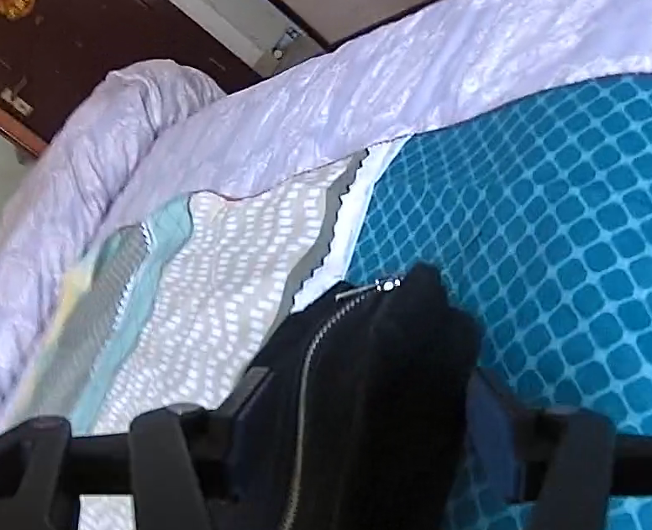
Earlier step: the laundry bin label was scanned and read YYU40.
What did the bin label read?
The laundry bin label read YYU40.
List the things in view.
black zippered item, blue patterned cloth, patchwork-look fabric, shiny lilac fabric, gripper jaws
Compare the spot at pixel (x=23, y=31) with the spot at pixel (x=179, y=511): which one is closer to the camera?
The spot at pixel (x=179, y=511).
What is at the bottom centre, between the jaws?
black fabric item with a zipper
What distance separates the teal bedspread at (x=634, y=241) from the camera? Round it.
9 in.
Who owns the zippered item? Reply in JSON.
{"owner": null, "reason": "can't tell from the photo"}
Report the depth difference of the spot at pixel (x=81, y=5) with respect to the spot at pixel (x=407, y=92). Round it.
80 in.
